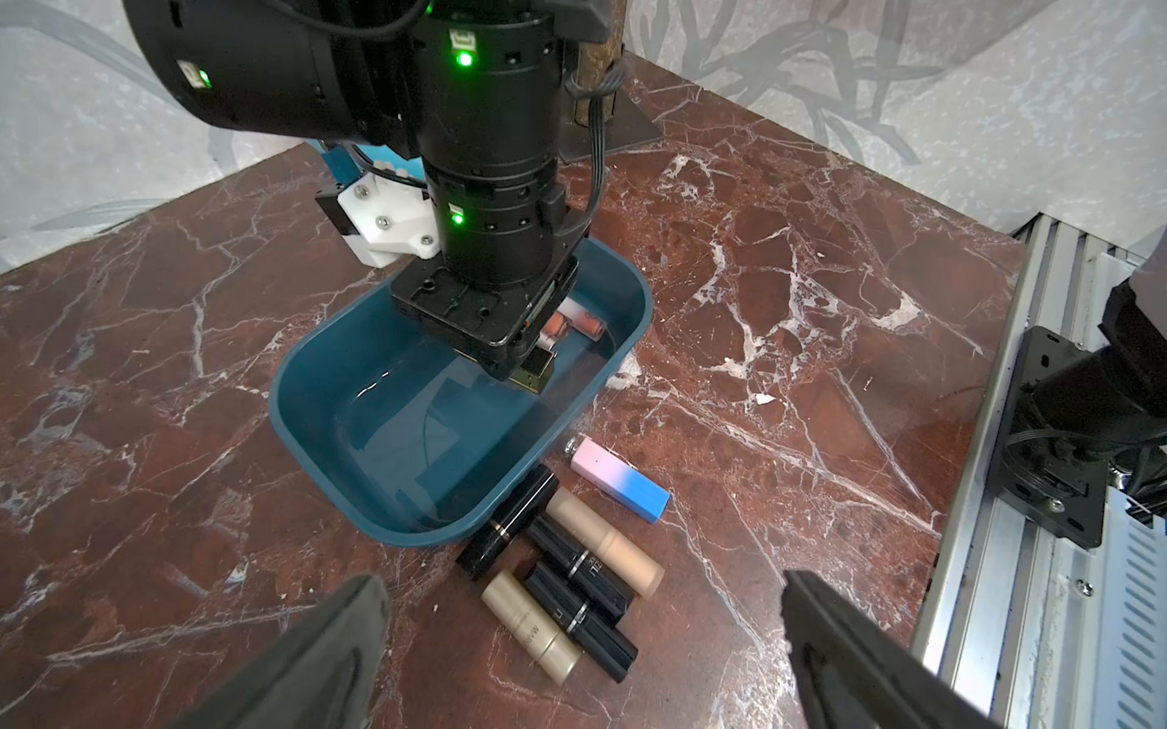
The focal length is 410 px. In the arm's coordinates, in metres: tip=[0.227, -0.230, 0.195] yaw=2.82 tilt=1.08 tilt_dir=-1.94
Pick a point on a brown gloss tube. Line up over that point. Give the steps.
Brown gloss tube: at (597, 535)
Where the gripper would land: (559, 636)
Gap right in the picture ≈ 0.023 m
Gap up in the picture ≈ 0.052 m
Picture right, in the arm's axes = (cos(yaw), sin(yaw)) = (cos(2.82), sin(2.82)) = (-0.949, 0.316)
Picture up, in the arm's axes = (-sin(yaw), cos(yaw)) = (-0.316, -0.949)
Move = gap right × picture right + gap up × picture up = 0.023 × (-0.949, 0.316) + 0.052 × (-0.316, -0.949) = (-0.038, -0.042) m
New position = tip + move = (0.227, -0.230) + (-0.038, -0.042) = (0.189, -0.272) m
Length of the move = √((-0.038)² + (-0.042)²) = 0.057 m
Already lined up (within 0.02 m)? 0.057 ≥ 0.02, so no
